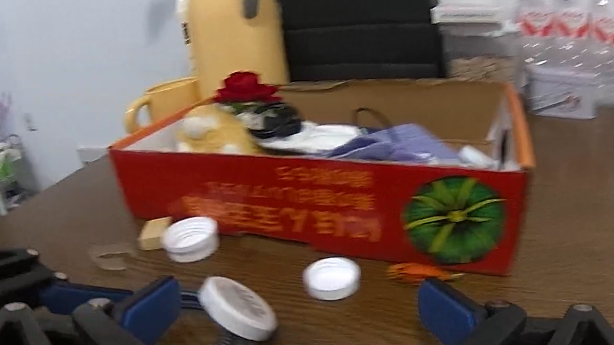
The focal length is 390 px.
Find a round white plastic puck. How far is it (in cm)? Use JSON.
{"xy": [330, 279], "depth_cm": 21.9}
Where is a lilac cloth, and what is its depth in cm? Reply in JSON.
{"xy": [383, 143], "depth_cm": 26.1}
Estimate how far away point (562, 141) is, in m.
0.38
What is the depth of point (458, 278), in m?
0.21
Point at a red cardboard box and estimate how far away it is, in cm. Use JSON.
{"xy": [449, 216], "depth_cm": 20.4}
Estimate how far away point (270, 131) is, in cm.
30.4
